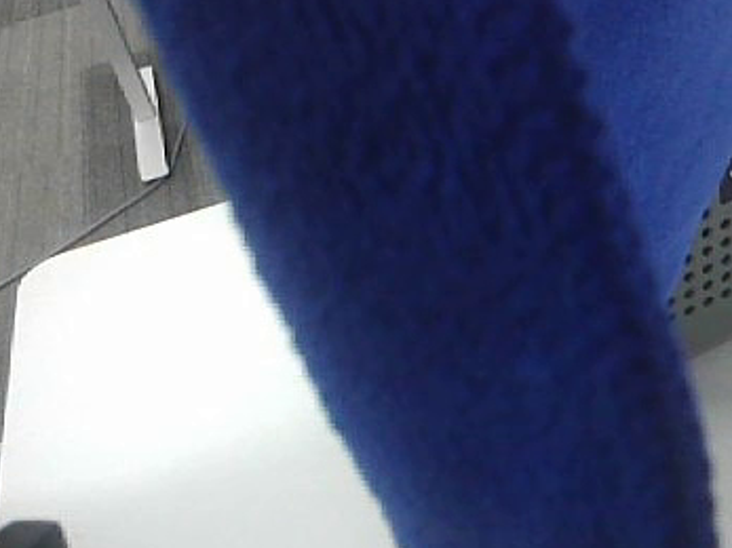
<question>Work out how far the spot at pixel [260, 399] is from the camera's viewpoint.</question>
<answer>564 mm</answer>
<question>Work out how far the spot at pixel [36, 433] is from the camera's viewpoint.</question>
<answer>592 mm</answer>
<question>Work out how far the spot at pixel [30, 306] is from the camera's viewpoint.</question>
<answer>699 mm</answer>
<question>Work out how far the spot at pixel [13, 374] is from the camera's viewpoint.</question>
<answer>642 mm</answer>
<question>Work out how far the spot at pixel [53, 154] is from the camera's viewpoint.</question>
<answer>2257 mm</answer>
<question>Work out how far the spot at pixel [76, 85] is from the camera's viewpoint.</question>
<answer>2517 mm</answer>
<question>For this image, determine the depth of the spot at pixel [98, 121].</question>
<answer>2342 mm</answer>
